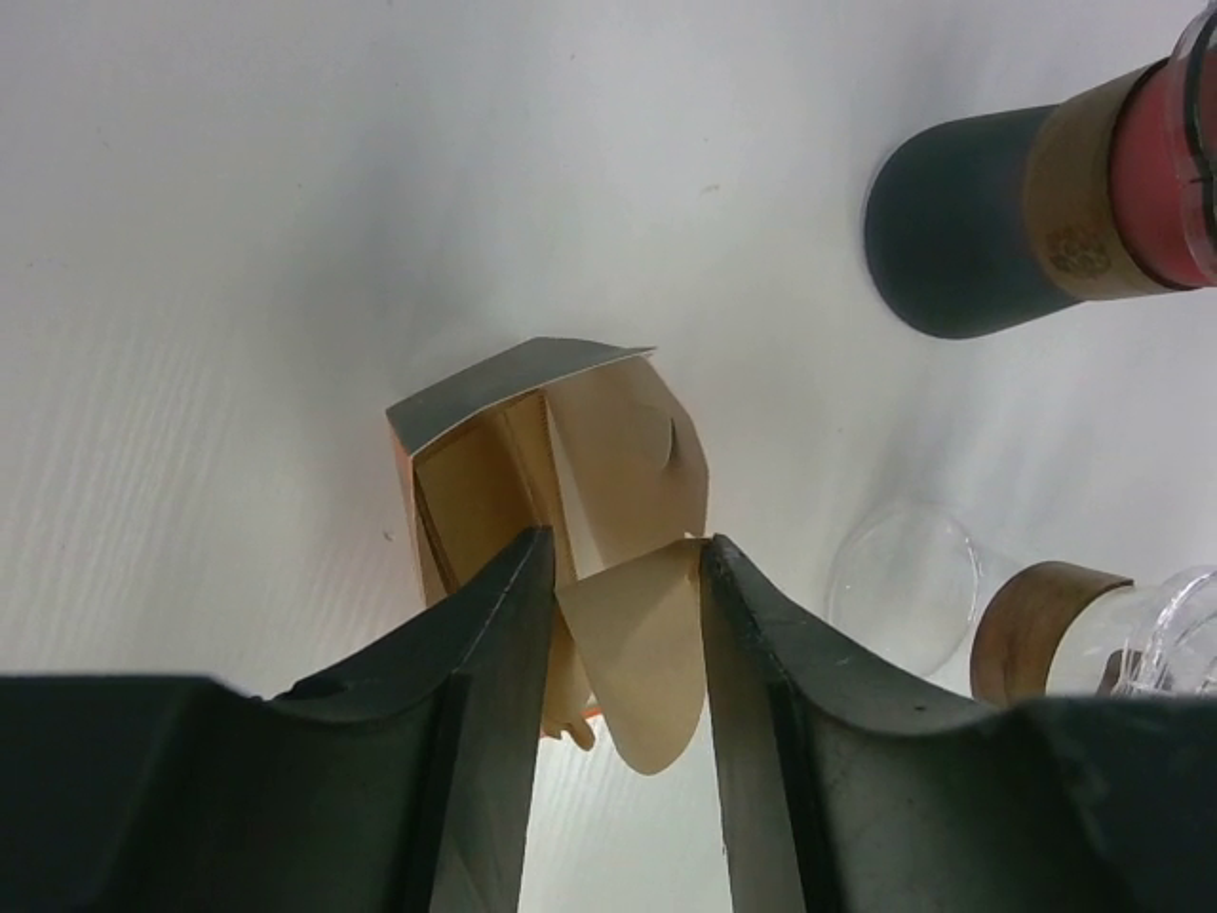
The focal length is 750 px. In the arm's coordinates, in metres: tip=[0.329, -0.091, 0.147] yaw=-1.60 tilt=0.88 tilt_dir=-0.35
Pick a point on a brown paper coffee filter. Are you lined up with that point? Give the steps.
Brown paper coffee filter: at (632, 617)
Where the gripper would land, going straight down: (622, 553)
Error right in the image: about 0.001 m
Error up in the image: about -0.013 m
Image right, in the arm's axes = (cos(yaw), sin(yaw)) = (cos(-1.60), sin(-1.60)) = (-0.029, -1.000)
Image up, in the arm's axes = (-sin(yaw), cos(yaw)) = (1.000, -0.029)
Move = error right * image right + error up * image up = 0.001 * (-0.029, -1.000) + (-0.013) * (1.000, -0.029) = (-0.013, -0.001) m
Goal = tip + move = (0.329, -0.091) + (-0.013, -0.001) = (0.316, -0.092) m
Length of the move = sqrt((-0.013)^2 + (-0.001)^2) = 0.013 m
Lined up (within 0.02 m)? 0.013 < 0.02, so yes
